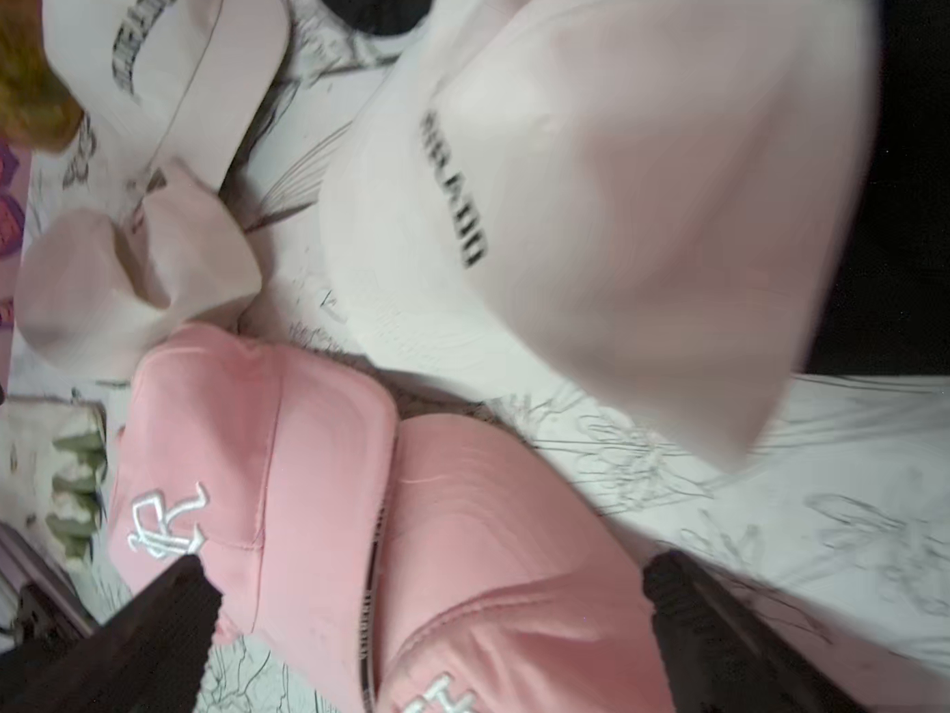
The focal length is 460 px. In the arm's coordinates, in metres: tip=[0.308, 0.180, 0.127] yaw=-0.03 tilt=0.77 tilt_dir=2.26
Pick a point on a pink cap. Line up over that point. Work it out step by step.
Pink cap: pixel (515, 636)
Spot straight below the gripper: (584, 472)
Gap right in the image ≈ -0.012 m
Gap up in the image ≈ -0.044 m
Image right, in the arm's axes = (cos(yaw), sin(yaw)) = (cos(-0.03), sin(-0.03)) = (1.000, -0.030)
Image up, in the arm's axes = (-sin(yaw), cos(yaw)) = (0.030, 1.000)
Move = gap right × image right + gap up × image up = -0.012 × (1.000, -0.030) + (-0.044) × (0.030, 1.000) = (-0.013, -0.044) m
Goal = tip + move = (0.308, 0.180) + (-0.013, -0.044) = (0.295, 0.136) m
Distance to move = √((-0.013)² + (-0.044)²) = 0.046 m
Lined up to begin with (within 0.02 m)? 0.046 ≥ 0.02, so no
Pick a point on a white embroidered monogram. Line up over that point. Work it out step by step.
White embroidered monogram: pixel (164, 544)
Spot straight below the gripper: (584, 472)
Gap right in the image ≈ -0.186 m
Gap up in the image ≈ -0.043 m
Image right, in the arm's axes = (cos(yaw), sin(yaw)) = (cos(-0.03), sin(-0.03)) = (1.000, -0.030)
Image up, in the arm's axes = (-sin(yaw), cos(yaw)) = (0.030, 1.000)
Move = gap right × image right + gap up × image up = -0.186 × (1.000, -0.030) + (-0.043) × (0.030, 1.000) = (-0.187, -0.037) m
Goal = tip + move = (0.308, 0.180) + (-0.187, -0.037) = (0.121, 0.143) m
Distance to move = √((-0.187)² + (-0.037)²) = 0.191 m
Lined up to begin with (within 0.02 m)? 0.191 ≥ 0.02, so no
